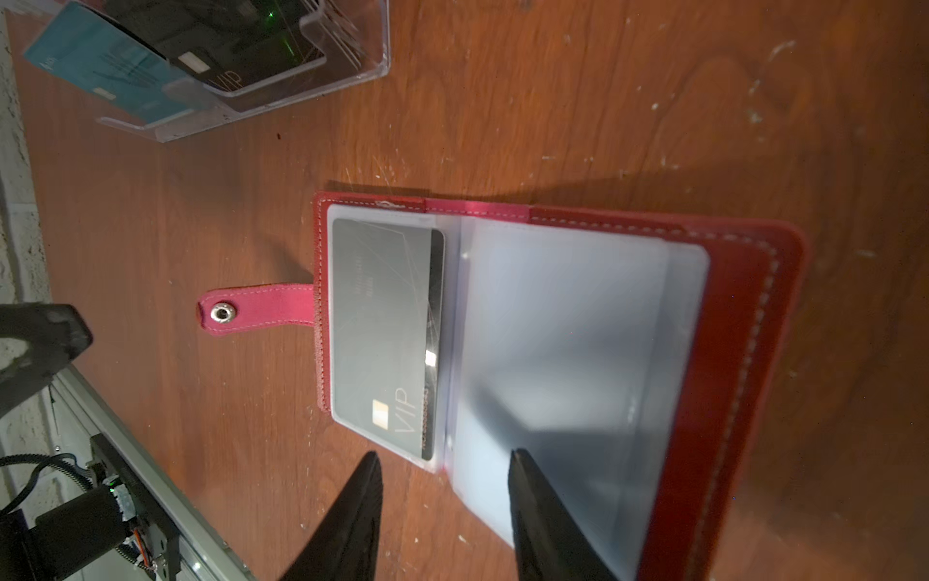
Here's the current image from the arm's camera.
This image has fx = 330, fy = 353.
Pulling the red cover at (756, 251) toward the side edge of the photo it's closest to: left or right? right
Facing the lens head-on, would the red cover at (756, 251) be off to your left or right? left
